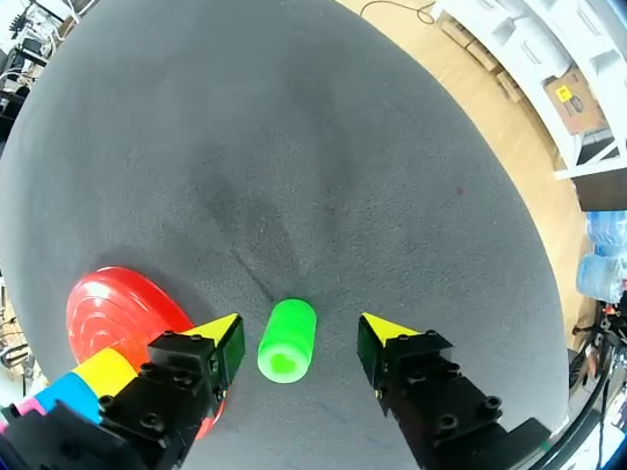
Point (278, 35) sits 13.4 cm from the camera.
In camera coordinates, point (207, 354) has a depth of 7.4 cm.
Looking through the camera, point (278, 395) is about 14.7 cm away.
From the look of it, point (137, 316) is 12.8 cm from the camera.
From the viewpoint of this photo, point (504, 297) is 13.8 cm away.
Point (278, 35) and point (266, 74) are 4.0 cm apart.
Measured from the camera, point (484, 295) is 13.9 cm away.
